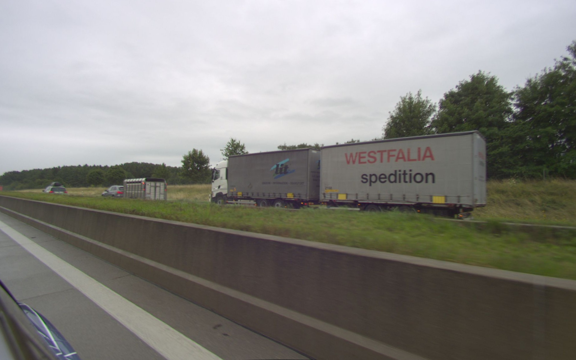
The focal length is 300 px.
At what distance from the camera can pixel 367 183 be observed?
15.5 meters

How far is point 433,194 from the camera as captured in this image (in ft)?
44.0

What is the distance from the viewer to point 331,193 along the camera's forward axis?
55.4 feet

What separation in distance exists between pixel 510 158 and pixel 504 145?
0.54 m

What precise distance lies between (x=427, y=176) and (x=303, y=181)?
7.01 meters

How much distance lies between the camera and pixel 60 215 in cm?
847

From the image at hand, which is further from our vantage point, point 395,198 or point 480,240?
point 395,198

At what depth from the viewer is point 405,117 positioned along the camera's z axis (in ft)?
123

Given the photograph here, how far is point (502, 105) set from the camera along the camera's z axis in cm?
3158

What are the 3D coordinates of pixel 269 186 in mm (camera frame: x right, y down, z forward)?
(-959, 493, 20138)

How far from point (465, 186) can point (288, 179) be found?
9.74 meters

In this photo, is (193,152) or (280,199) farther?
(193,152)

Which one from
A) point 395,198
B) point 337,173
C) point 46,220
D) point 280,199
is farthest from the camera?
point 280,199

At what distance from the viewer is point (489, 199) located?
12030 millimetres

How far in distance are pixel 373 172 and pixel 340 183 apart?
91.1 inches

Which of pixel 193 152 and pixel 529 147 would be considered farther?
pixel 193 152

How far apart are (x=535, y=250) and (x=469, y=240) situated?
59 cm

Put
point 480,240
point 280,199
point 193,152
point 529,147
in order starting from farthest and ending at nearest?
point 193,152, point 280,199, point 529,147, point 480,240

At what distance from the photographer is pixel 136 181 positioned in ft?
84.7

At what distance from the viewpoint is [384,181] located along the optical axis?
14.9m

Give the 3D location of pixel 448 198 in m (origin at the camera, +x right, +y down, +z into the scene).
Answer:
(7.17, 0.82, 13.05)

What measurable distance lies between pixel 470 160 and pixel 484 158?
49cm

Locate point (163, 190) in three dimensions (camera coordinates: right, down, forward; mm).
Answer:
(-9525, 842, 23693)
